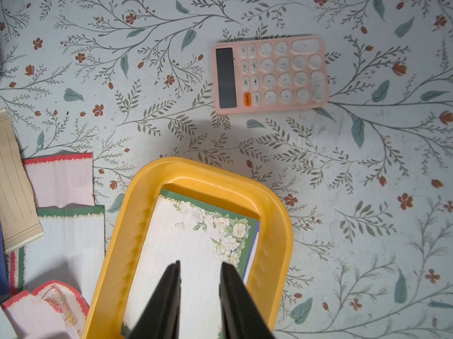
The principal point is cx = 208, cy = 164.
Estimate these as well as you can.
**Could you estimate how far the pink calculator is from the gripper's fingertips in each direction? Please give signed x, y, z in m, where the axes are x forward, y left, z up.**
0.155, -0.082, 0.152

